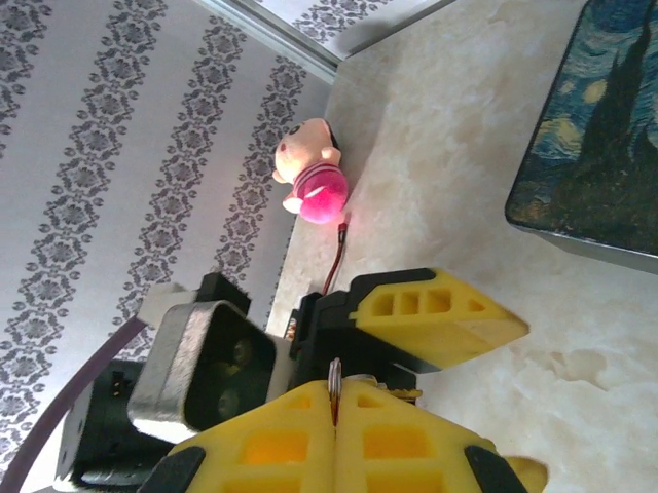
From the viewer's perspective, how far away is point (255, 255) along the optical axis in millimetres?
785

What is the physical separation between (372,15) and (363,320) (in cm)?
63.7

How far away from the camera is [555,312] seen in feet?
1.09

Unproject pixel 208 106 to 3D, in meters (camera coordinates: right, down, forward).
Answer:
(-0.213, -0.254, 0.708)

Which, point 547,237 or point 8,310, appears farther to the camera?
point 8,310

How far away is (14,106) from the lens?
56.2 centimetres

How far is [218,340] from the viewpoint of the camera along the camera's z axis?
0.14m

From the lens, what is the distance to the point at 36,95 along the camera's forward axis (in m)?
0.57

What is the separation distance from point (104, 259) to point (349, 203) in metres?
0.40

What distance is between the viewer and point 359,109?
669mm

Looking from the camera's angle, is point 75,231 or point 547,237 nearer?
point 547,237

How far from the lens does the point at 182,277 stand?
2.341 feet

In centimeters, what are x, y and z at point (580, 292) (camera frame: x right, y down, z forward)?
(20.2, 3.3, 32.3)

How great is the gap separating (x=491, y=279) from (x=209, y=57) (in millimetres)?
604

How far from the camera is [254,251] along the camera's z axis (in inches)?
30.81

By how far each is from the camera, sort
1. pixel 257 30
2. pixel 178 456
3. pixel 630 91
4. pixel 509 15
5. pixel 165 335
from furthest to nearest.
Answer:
pixel 257 30, pixel 509 15, pixel 630 91, pixel 165 335, pixel 178 456

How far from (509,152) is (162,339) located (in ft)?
1.27
